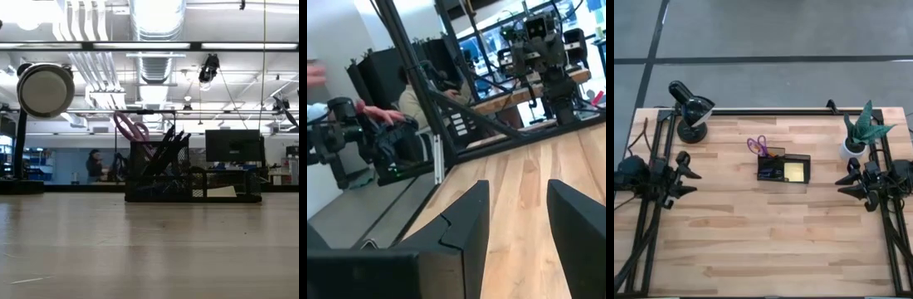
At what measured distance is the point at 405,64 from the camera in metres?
0.782

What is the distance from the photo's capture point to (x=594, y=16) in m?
3.514

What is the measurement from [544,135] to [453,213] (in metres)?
0.714

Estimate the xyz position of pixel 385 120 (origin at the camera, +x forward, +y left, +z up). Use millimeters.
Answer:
(916, 224, 93)

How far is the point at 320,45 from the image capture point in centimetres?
432.2

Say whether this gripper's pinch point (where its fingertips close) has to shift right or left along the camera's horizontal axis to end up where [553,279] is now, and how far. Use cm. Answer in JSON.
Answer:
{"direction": "right", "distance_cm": 8.5}

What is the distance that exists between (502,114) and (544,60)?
1.354 m

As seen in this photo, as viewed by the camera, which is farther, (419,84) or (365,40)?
(365,40)

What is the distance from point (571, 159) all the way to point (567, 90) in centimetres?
21.1

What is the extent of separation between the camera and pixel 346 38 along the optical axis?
4.221 meters

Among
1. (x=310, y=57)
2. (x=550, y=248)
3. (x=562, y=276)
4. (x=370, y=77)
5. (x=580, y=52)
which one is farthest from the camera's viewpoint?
(x=310, y=57)

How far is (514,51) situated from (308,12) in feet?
15.179

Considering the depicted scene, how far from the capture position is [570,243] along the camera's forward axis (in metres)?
0.078

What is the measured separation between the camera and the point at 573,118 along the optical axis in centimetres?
70.2

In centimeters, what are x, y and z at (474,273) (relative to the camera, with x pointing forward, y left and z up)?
(7.1, -0.5, -3.3)

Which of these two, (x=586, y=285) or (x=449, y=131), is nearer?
(x=586, y=285)

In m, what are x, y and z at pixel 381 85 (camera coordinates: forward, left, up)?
(3.742, 0.969, 0.840)

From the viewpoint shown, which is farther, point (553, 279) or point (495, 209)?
point (495, 209)

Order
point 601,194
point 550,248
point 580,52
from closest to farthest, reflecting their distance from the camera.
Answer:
1. point 550,248
2. point 601,194
3. point 580,52

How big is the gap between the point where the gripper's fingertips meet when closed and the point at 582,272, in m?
0.040

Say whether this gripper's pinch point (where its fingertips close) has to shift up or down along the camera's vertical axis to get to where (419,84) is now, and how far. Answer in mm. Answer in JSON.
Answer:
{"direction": "up", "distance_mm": 203}

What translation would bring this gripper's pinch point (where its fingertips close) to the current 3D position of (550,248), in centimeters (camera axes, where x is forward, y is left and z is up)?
(23.6, -9.7, -11.3)

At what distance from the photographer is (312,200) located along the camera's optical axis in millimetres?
3797

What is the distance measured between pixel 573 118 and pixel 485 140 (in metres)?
0.308

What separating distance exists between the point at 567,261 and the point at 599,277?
0.065 ft

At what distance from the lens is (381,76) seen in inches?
146.24

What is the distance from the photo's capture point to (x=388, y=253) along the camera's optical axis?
3.6cm
